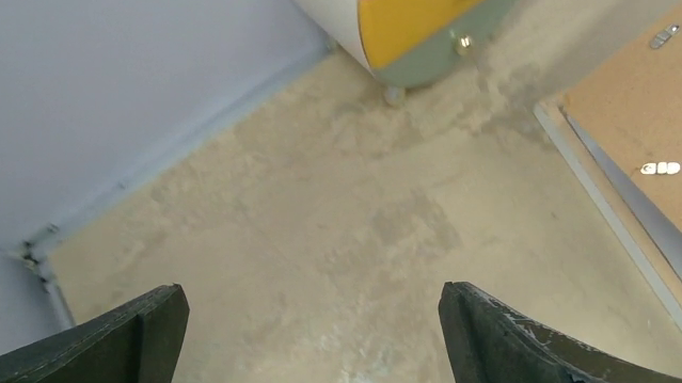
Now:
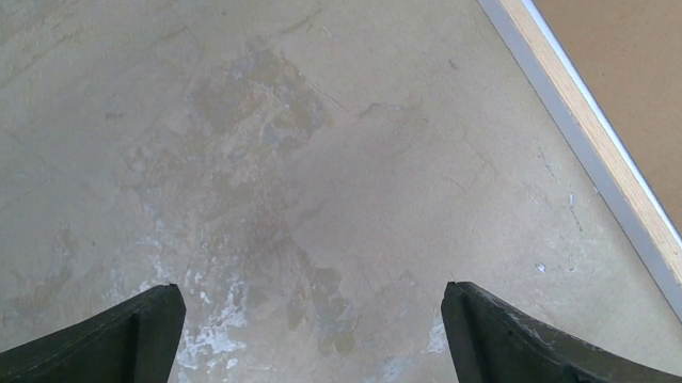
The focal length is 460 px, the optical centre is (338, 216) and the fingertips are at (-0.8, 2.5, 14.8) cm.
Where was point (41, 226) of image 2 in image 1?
[268, 289]
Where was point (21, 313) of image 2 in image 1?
[246, 341]
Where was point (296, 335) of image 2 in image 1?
out of view
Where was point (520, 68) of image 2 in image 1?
[607, 223]
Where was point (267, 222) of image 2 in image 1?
[411, 307]
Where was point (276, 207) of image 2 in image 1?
[419, 298]
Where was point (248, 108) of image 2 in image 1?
[407, 231]
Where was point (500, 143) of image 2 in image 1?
[589, 275]
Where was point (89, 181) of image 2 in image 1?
[301, 265]
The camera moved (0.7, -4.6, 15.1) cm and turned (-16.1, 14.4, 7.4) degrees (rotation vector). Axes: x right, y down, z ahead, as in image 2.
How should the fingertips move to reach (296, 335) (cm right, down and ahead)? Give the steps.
In image 1: out of view, so can't triangulate
Estimated depth ≈ 30.2 cm
Right of the camera = (x - centre x) · depth / focal length = (296 - 338) · 30.2 / 460 = -2.8 cm
Down from the camera = (y - centre y) · depth / focal length = (335 - 216) · 30.2 / 460 = 7.8 cm
Offset = (right, down, depth) - fingertips = (-2.8, 7.8, 30.2) - (-0.8, 2.5, 14.8) = (-2.0, 5.3, 15.4) cm
Between the fingers? no
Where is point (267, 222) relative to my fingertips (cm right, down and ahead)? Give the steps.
In image 1: (411, 307)
Lens distortion: small
Corrected for the turn = (411, 307) rotated by (16.1, -14.4, -7.4) degrees = (297, 173)
Disparity in y = 173 - 222 = -49 px
Pixels from centre = 173 - 216 = -43 px
Depth = (focal length · move down - pixels from centre · move ahead) / disparity = (460 · (-4.6) - (-43) · 15.1) / (-49) = (-2116 - (-649.3)) / (-49) = -1466.7 / (-49) = 29.9 cm
Right of the camera = (x - centre x) · depth / focal length = (267 - 338) · 29.9 / 460 = -4.6 cm
Down from the camera = (y - centre y) · depth / focal length = (222 - 216) · 29.9 / 460 = 0.4 cm
Offset = (right, down, depth) - fingertips = (-4.6, 0.4, 29.9) - (-0.8, 2.5, 14.8) = (-3.8, -2.1, 15.1) cm
Between the fingers? no
